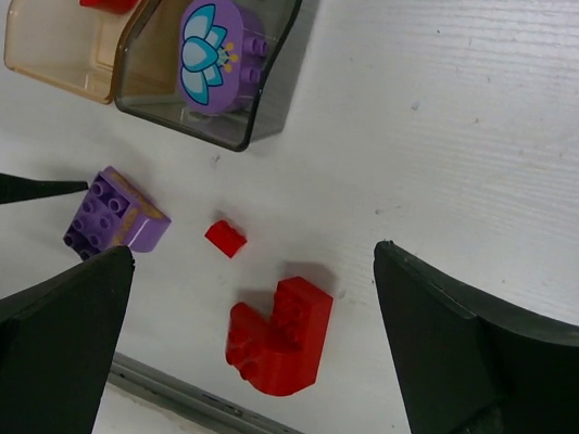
### Which horizontal direction must the orange-tan translucent rectangular plastic bin at (47, 41) itself travel to be centred in the picture?
right

### In the wrist camera image, does the purple brick at (115, 215) need to be moved right or left to be at the grey bin at (280, 41)?
right

### Compared with the grey bin at (280, 41), is the purple brick at (115, 215) down or up in the picture?
down

### To head to the purple brick at (115, 215), should the orange-tan translucent rectangular plastic bin at (47, 41) move down or up in the image?
down

### Would the gripper's fingertips be past the purple brick at (115, 215) after a 6 centimetres push forward? True or false?
false

